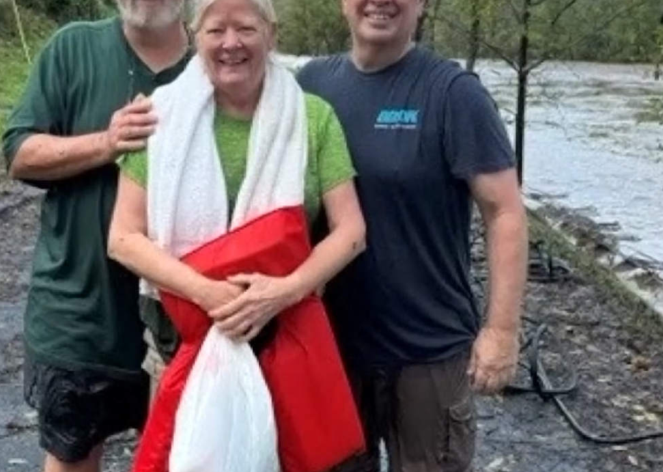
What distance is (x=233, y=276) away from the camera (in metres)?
2.67

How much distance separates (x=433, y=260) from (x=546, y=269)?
21.3 feet

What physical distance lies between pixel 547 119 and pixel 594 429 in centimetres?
2548

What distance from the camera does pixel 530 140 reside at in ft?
85.0

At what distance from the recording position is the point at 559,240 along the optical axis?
1180 centimetres

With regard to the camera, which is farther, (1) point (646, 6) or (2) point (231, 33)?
(1) point (646, 6)

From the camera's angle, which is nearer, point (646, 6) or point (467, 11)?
point (646, 6)

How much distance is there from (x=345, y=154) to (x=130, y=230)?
0.54 m

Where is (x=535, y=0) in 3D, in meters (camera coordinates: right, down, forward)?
(2.50, -2.89, 14.84)

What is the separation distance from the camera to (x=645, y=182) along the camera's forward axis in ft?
62.6

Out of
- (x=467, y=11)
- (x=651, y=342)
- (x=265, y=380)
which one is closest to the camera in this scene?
(x=265, y=380)

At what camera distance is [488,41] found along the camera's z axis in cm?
1588

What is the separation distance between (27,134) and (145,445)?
842 millimetres

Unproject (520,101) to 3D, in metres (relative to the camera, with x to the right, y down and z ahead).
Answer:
(2.41, -1.72, 15.39)

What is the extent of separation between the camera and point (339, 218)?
282 cm

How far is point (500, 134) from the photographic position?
2.97 m

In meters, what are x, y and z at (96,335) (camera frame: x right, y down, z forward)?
(-0.60, 0.25, 3.02)

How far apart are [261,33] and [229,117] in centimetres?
21

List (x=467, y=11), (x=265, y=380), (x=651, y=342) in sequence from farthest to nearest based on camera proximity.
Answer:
1. (x=467, y=11)
2. (x=651, y=342)
3. (x=265, y=380)

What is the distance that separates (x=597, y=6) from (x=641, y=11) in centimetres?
144

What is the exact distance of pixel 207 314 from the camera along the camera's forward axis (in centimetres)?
268

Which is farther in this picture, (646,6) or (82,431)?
(646,6)

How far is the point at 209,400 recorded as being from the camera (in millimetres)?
2648
